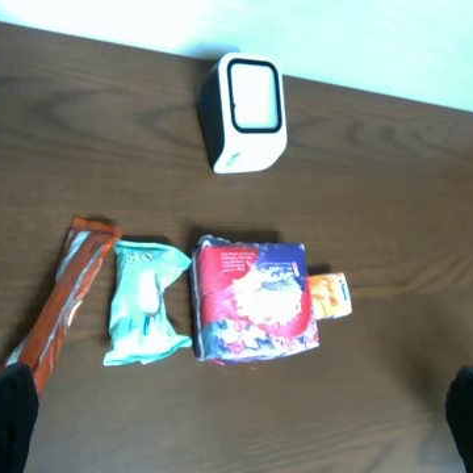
The bar wrapper at (254,319) appears at a camera distance of 43 centimeters.
The side of the gripper that the bar wrapper at (254,319) is on is the right.
